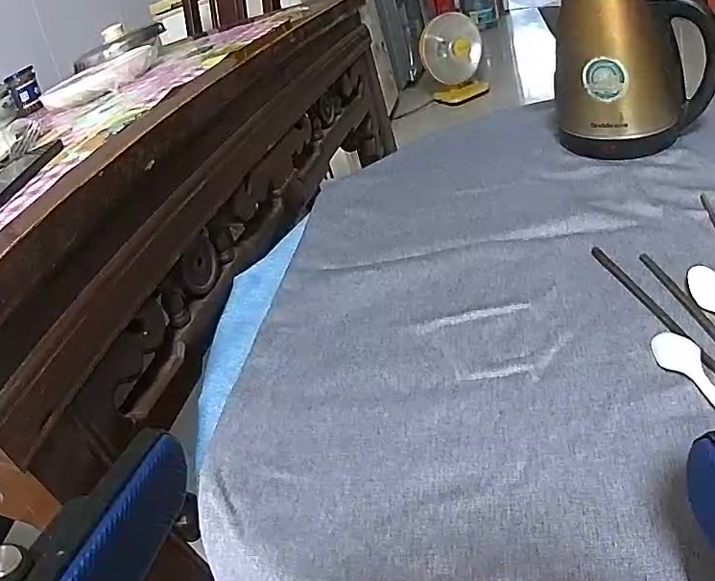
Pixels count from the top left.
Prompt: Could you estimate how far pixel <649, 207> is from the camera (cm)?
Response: ~52.3 centimeters.

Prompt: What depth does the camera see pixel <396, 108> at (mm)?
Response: ~2832 millimeters.

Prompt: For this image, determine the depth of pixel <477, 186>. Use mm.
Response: ~652 millimeters.

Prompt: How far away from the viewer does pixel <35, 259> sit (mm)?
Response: ~359 millimeters.

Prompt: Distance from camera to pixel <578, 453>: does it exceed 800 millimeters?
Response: No.

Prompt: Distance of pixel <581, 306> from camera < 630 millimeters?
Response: Yes.

